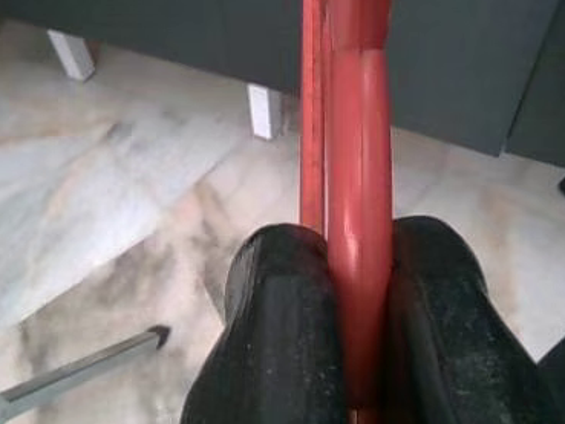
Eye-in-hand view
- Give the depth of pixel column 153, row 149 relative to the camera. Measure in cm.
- 104.4 cm or so.
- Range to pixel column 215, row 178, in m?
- It's roughly 1.001 m from the lens.
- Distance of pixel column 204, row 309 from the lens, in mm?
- 875 mm, roughly.
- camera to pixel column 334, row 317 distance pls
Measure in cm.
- Looks like 7.0 cm.
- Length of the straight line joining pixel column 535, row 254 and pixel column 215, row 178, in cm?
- Roughly 50.3 cm.
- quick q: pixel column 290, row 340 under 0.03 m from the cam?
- no
